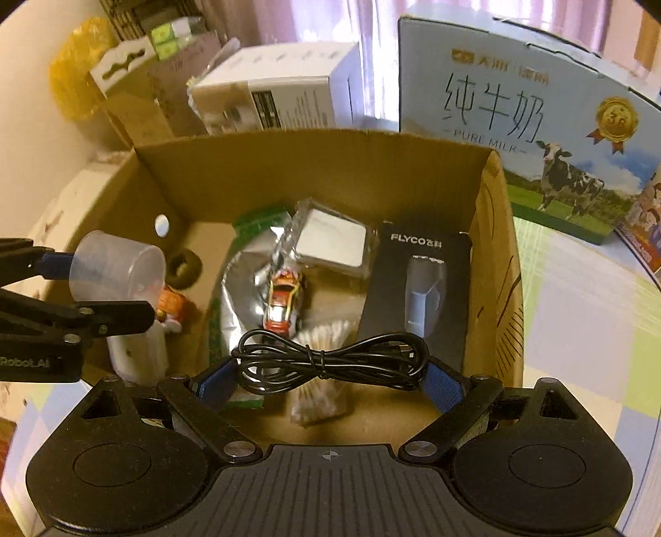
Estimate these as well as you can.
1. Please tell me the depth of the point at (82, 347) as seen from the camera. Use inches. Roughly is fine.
4 inches
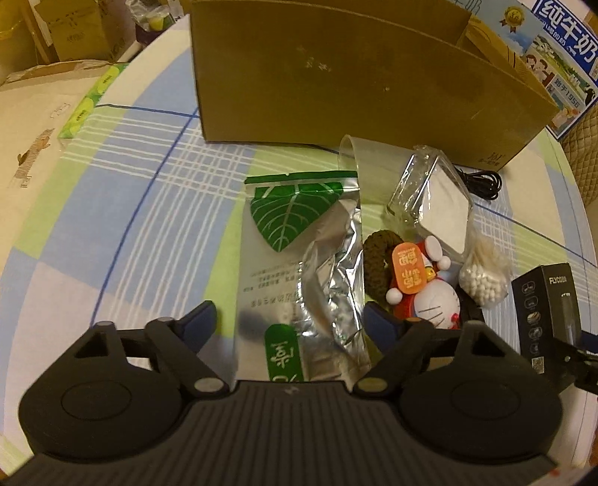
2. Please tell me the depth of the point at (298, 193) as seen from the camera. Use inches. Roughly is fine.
6 inches
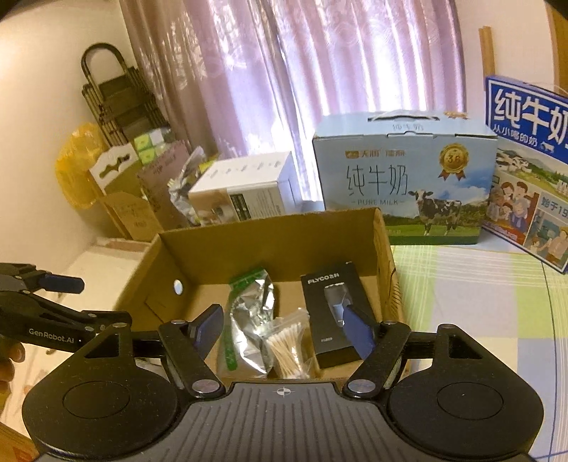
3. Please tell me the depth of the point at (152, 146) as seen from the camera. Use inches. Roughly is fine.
47 inches
